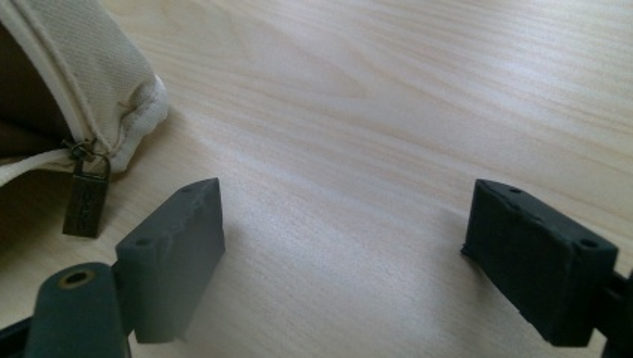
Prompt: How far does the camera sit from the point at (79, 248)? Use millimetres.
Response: Around 106 mm.

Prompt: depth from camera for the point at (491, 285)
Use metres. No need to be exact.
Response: I'd say 0.10 m.

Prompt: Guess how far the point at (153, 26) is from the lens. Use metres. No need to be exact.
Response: 0.16 m, roughly.

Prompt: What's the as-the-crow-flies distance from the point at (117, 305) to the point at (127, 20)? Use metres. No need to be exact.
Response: Somewhere around 0.16 m.

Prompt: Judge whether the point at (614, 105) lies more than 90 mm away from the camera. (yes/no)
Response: yes

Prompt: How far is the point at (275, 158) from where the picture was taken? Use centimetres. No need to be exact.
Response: About 12 cm from the camera.

